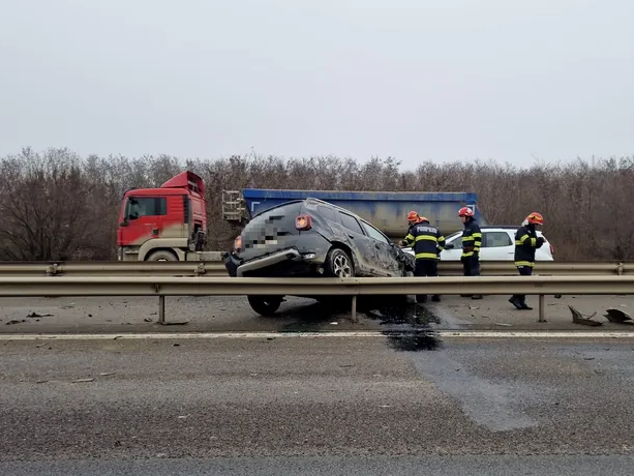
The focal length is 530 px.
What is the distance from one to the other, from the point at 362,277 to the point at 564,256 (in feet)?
74.6

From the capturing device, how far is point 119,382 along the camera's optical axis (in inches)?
193

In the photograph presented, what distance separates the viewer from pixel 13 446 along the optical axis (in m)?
3.56

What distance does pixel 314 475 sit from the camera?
3.02m

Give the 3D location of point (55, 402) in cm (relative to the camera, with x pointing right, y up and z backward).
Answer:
(-208, -131, -440)

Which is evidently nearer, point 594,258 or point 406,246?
point 406,246

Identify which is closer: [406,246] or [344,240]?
[344,240]

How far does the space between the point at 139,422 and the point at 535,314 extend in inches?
252

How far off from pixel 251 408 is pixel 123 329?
384 cm

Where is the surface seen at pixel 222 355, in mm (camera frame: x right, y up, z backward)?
(-998, -1258, -5759)

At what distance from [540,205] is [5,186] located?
2887 cm

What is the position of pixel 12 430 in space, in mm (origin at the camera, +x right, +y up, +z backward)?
(-2082, -1328, -3816)

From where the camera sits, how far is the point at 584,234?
28214mm

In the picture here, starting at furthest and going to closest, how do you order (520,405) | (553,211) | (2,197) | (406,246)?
1. (553,211)
2. (2,197)
3. (406,246)
4. (520,405)

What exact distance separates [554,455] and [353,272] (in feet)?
16.5

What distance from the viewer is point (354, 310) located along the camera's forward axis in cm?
745

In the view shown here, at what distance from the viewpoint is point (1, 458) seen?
337cm

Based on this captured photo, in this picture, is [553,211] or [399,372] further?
[553,211]

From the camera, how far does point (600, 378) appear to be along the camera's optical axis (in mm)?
4677

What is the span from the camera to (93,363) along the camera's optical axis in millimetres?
5566

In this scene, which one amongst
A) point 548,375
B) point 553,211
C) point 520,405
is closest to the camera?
point 520,405

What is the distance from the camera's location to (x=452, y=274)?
11085mm

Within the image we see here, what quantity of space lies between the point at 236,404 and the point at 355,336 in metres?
2.54
